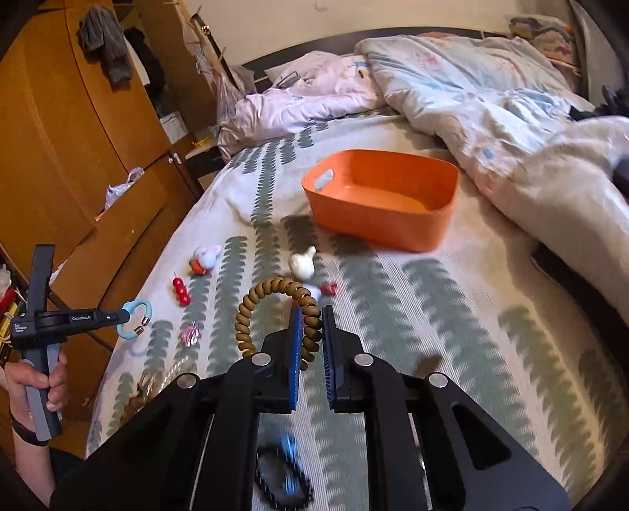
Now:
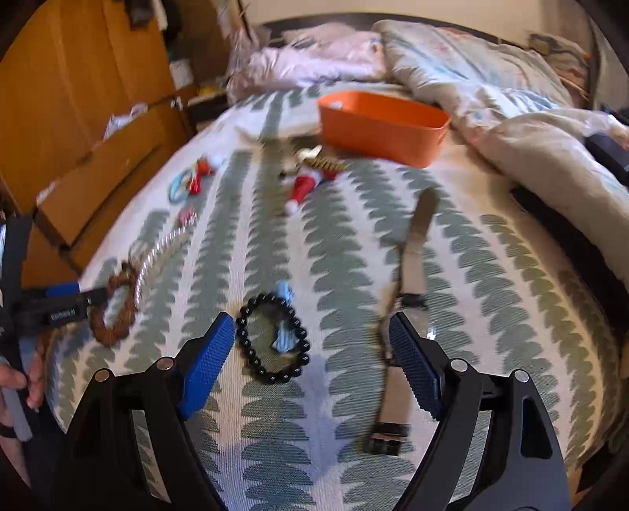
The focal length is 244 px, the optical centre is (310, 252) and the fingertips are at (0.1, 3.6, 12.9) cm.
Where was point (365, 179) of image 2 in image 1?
[367, 290]
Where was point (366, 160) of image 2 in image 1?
[367, 255]
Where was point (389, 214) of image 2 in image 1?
[395, 343]
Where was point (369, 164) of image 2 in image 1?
[370, 263]
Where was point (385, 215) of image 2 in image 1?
[389, 347]
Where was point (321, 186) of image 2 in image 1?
[319, 305]
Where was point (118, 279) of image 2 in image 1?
[136, 402]
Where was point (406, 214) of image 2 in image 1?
[413, 341]
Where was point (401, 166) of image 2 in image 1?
[407, 260]
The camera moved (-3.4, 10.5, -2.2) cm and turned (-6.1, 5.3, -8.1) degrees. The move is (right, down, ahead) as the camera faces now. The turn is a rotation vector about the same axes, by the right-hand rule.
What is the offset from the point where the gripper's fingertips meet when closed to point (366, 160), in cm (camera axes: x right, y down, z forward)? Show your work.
Same point in image 1: (367, 255)
Lens distortion: too large to triangulate
Depth: about 30.3 cm
Right of the camera: about 7.5 cm
Down from the camera: about -12.2 cm
Offset = (right, down, depth) - fingertips = (7.5, -12.2, 30.3) - (0.1, 3.6, 12.9) = (7.4, -15.8, 17.4) cm
Is that point where the fingertips would close? no
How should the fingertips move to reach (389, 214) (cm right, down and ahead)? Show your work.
Same point in image 1: (395, 343)
Lens distortion: too large to triangulate
Depth: about 22.8 cm
Right of the camera: about 7.7 cm
Down from the camera: about -3.7 cm
Offset = (right, down, depth) - fingertips = (7.7, -3.7, 22.8) - (0.1, 3.6, 12.9) = (7.6, -7.3, 9.9) cm
Is that point where the fingertips would close? no
